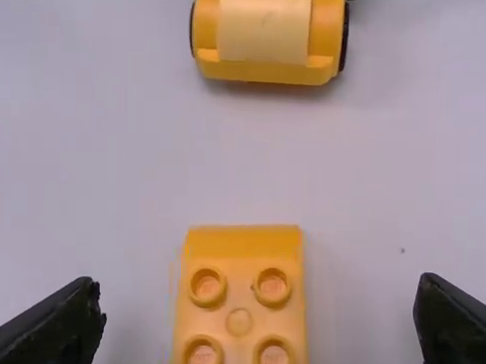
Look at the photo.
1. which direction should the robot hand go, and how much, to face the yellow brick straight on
Left 0.4 cm, down 0.3 cm.
